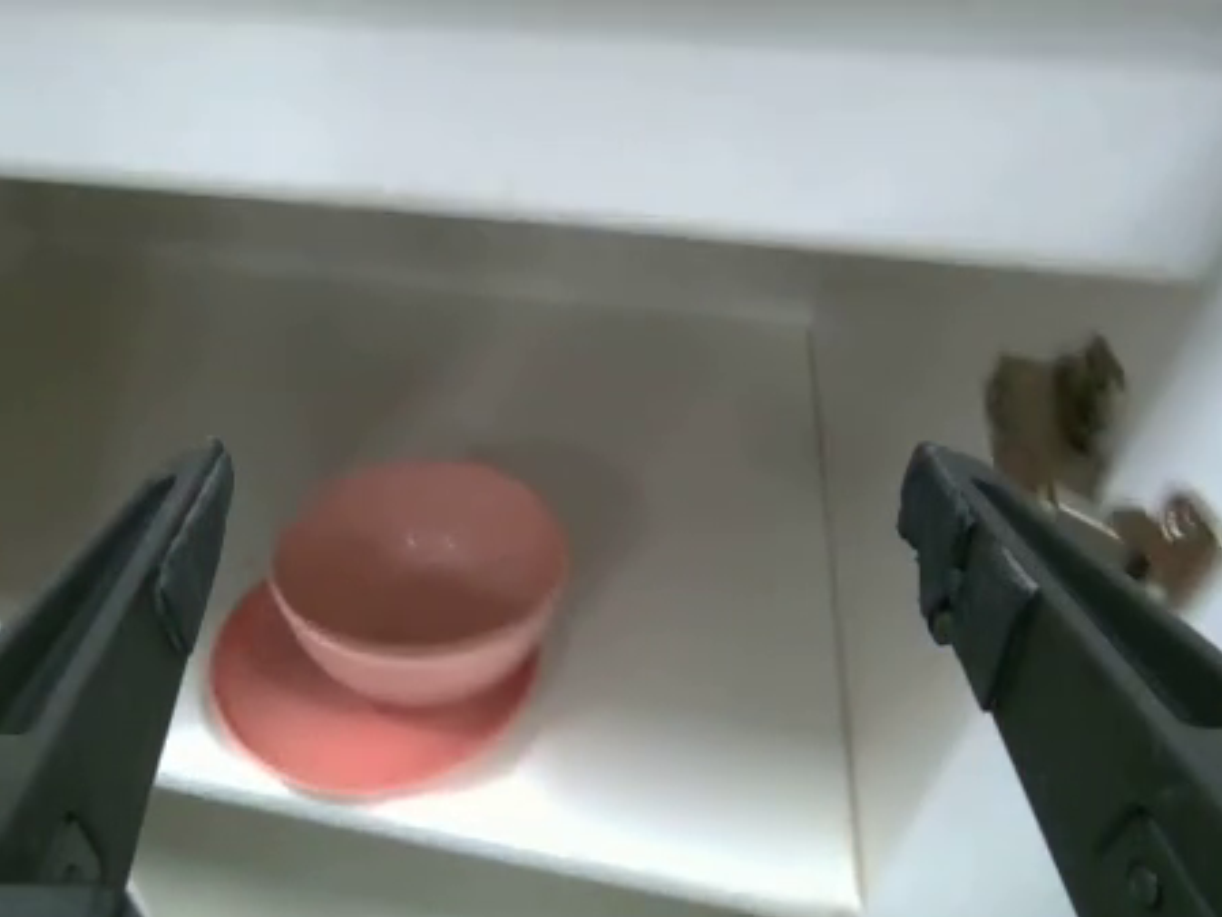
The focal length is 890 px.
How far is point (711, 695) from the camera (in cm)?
41.2
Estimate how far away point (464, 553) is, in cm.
46.7
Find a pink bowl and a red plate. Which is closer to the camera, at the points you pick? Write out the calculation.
Pink bowl: pixel (417, 578), depth ≈ 46.6 cm
Red plate: pixel (357, 730), depth ≈ 40.3 cm
Compare the depths: 40.3 < 46.6
Answer: red plate
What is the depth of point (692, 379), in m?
0.591
